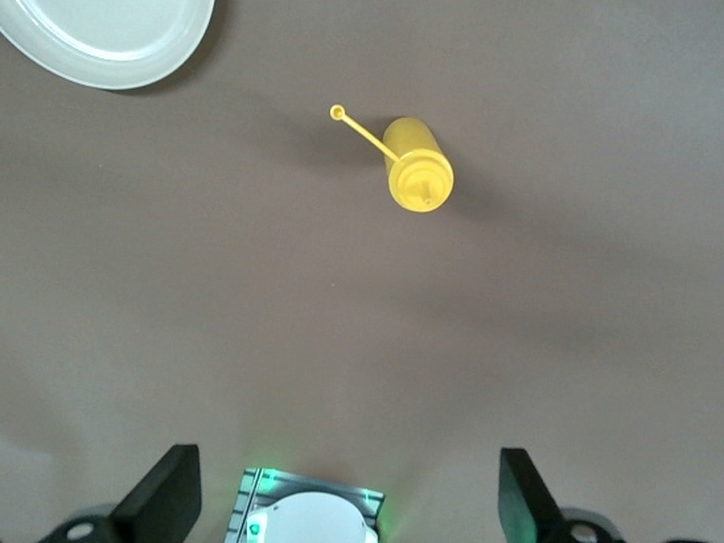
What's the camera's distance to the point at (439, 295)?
roughly 57.2cm

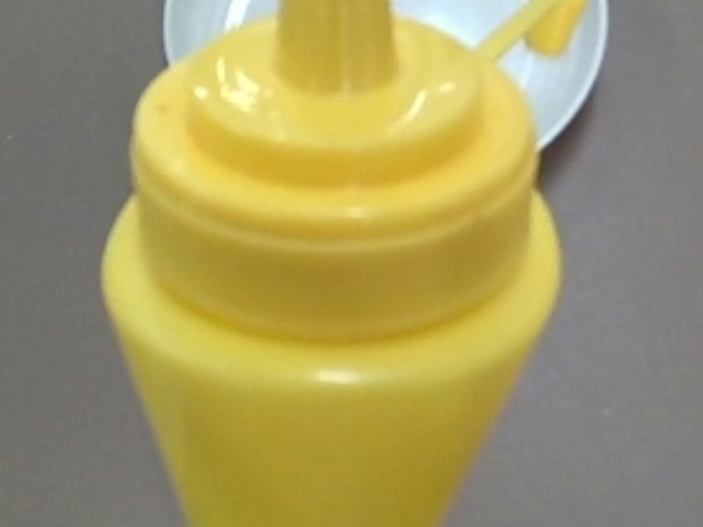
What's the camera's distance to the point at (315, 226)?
roughly 7.8cm

